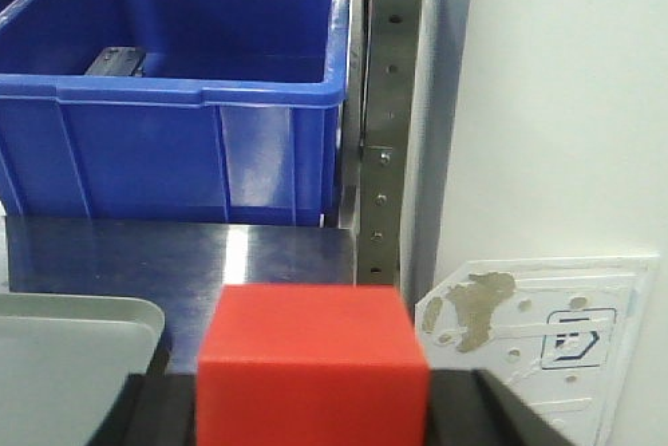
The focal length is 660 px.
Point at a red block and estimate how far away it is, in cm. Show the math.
Location: (313, 377)
Edges: (198, 418), (424, 424)
Size in the image = sqrt((424 - 198)**2 + (424 - 418)**2) = 226 px
Physical size ~ 3.4 cm
Distance from the camera = focal length * physical size / size in the image = 660 * 3.4 / 226 = 9.9 cm
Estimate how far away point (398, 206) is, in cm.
74.1
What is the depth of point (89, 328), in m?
0.48
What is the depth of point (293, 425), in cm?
9.8
